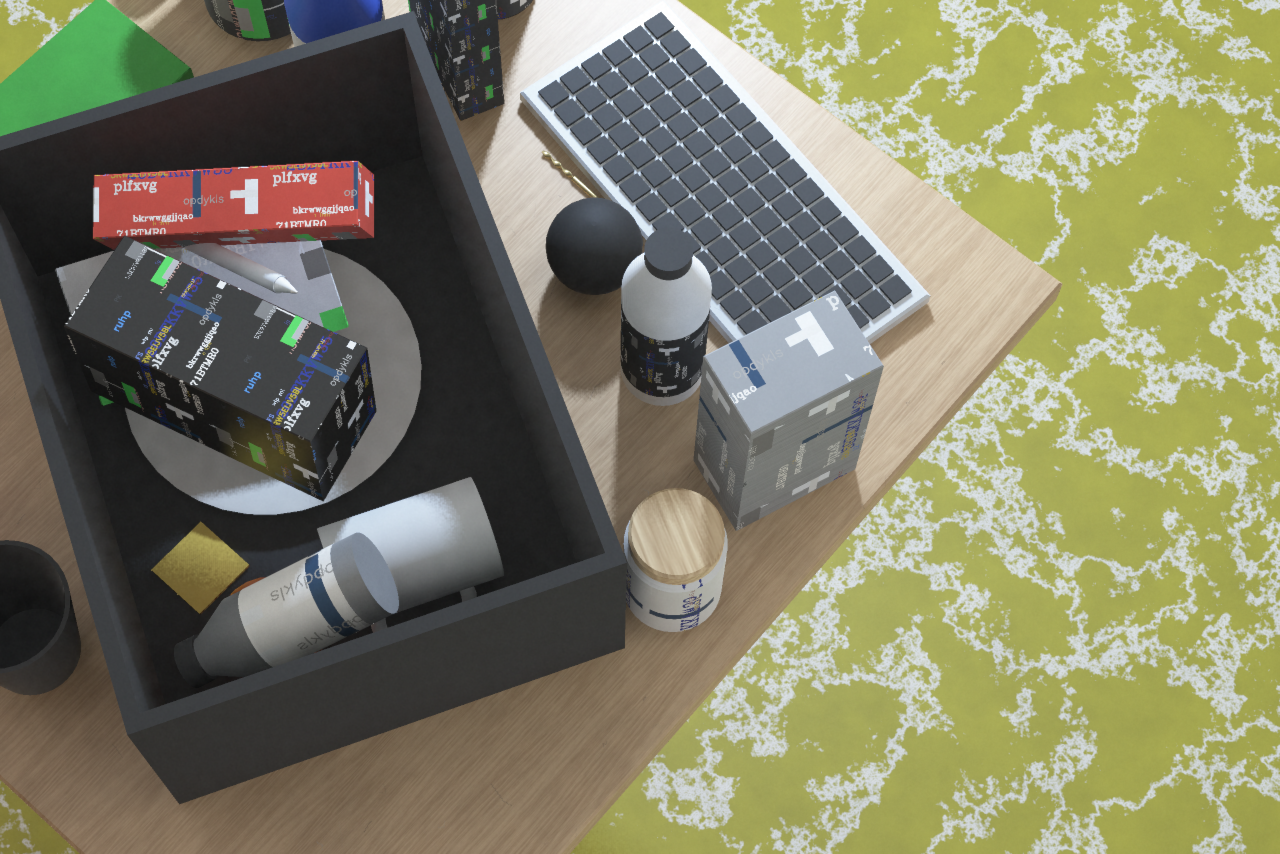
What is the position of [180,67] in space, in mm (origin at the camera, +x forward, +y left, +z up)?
(1623, 327, 256)

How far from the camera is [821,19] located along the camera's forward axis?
8.539ft

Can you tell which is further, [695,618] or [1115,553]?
[1115,553]

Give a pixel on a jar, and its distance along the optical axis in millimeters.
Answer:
[674,559], 1394 millimeters

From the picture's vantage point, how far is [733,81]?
1632mm

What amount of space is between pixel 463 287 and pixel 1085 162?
3.795 feet

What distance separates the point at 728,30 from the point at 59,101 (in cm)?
113.1

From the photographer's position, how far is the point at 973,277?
159.0 centimetres

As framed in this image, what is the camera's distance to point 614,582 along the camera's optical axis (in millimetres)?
1352

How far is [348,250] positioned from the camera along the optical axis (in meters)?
1.588

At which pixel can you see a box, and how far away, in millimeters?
(235,205), 1414 millimeters

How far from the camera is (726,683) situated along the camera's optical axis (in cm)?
230.0

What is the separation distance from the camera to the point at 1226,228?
2.507m

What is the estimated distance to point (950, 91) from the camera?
2.569m

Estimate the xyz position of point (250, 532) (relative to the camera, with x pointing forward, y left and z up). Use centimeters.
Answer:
(150.7, 25.8, -7.0)

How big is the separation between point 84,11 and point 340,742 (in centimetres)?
57.6

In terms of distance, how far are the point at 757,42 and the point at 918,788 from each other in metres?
0.873

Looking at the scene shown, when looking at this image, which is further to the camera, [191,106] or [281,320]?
[191,106]

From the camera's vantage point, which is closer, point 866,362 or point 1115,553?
point 866,362
